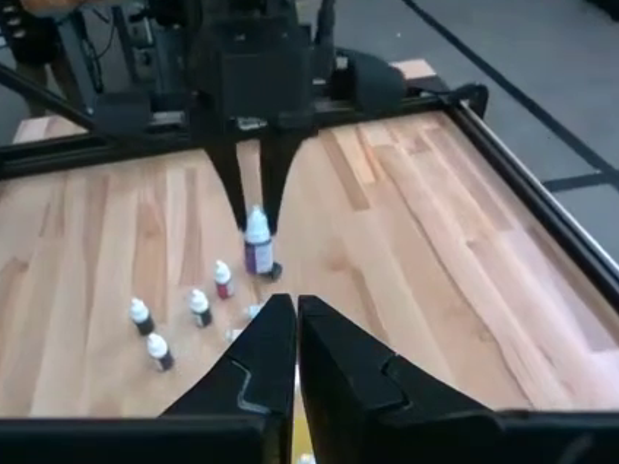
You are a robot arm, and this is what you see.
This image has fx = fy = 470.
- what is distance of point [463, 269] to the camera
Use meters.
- ~0.55 meters
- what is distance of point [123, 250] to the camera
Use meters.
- ~0.58 meters
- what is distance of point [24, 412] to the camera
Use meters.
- ~0.42 meters
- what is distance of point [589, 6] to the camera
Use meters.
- ~3.28 meters
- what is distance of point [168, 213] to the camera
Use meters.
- ~0.63 meters
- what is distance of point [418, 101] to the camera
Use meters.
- ~0.79 meters
